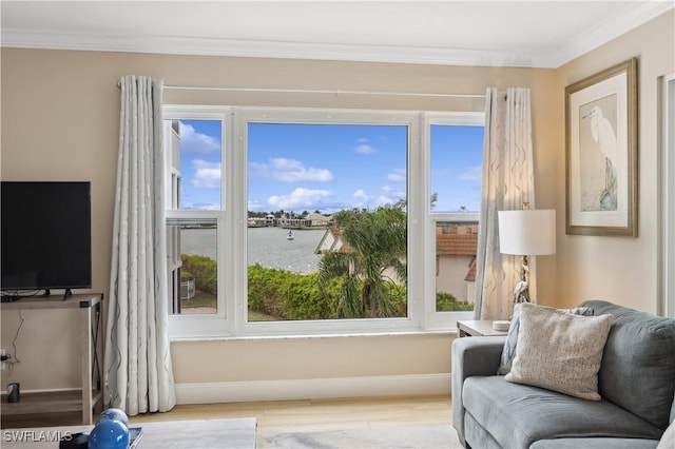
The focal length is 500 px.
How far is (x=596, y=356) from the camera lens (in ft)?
7.89

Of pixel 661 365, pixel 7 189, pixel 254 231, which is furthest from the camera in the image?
pixel 254 231

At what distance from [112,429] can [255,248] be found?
6.80 feet

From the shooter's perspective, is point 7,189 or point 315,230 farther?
point 315,230

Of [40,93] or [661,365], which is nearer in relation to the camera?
[661,365]

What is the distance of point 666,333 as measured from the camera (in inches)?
87.2

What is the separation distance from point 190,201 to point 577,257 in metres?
2.89

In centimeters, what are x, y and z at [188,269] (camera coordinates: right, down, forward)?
(-111, 33, 375)

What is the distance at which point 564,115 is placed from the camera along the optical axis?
3902mm

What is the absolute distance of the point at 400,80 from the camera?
3830 mm

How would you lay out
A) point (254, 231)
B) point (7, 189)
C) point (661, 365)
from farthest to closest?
point (254, 231) > point (7, 189) > point (661, 365)

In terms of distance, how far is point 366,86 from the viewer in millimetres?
3801

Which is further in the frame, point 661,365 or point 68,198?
point 68,198

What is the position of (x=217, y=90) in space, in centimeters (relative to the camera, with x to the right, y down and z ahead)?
(-87, -98, 366)

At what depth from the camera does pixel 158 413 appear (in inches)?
135

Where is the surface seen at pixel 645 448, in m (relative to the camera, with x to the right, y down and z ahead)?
(1.17, 0.85, 1.91)

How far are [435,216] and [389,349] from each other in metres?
1.08

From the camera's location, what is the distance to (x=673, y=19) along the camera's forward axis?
2.84 m

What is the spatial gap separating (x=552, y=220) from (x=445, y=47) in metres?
1.50

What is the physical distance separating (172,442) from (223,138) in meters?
2.28

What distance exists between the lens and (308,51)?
3.71 meters

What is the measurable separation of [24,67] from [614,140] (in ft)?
13.1

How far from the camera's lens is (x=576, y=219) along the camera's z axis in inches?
146
